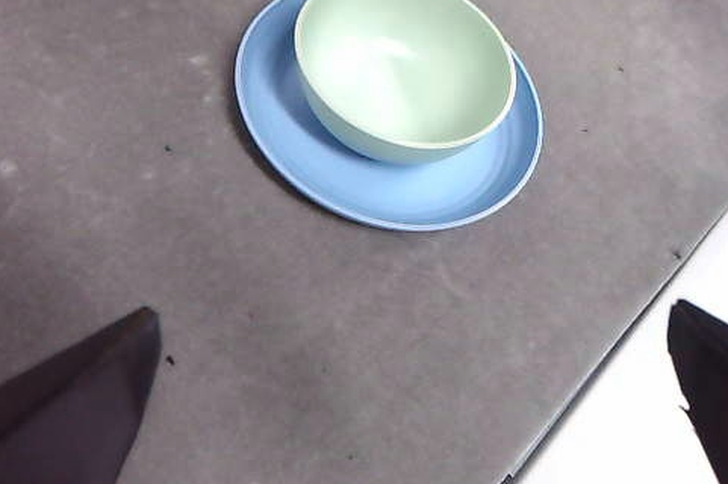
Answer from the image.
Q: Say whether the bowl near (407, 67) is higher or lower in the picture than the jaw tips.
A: Higher.
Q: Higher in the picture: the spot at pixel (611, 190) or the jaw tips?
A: The spot at pixel (611, 190).
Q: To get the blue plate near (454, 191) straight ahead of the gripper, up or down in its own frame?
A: Down.
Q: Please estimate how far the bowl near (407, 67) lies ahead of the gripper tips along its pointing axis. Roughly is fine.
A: 36 cm.
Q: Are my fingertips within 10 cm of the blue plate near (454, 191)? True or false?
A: False.
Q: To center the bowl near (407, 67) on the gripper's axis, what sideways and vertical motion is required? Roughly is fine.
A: 1 cm to the left; 4 cm down.
